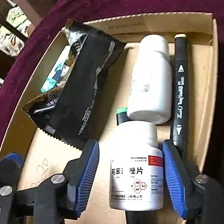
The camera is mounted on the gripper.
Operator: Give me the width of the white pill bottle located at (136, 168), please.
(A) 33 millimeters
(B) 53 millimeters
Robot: A
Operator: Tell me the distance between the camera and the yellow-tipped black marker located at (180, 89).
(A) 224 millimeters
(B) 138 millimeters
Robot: B
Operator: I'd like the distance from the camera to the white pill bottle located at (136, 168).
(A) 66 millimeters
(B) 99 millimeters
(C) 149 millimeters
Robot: B
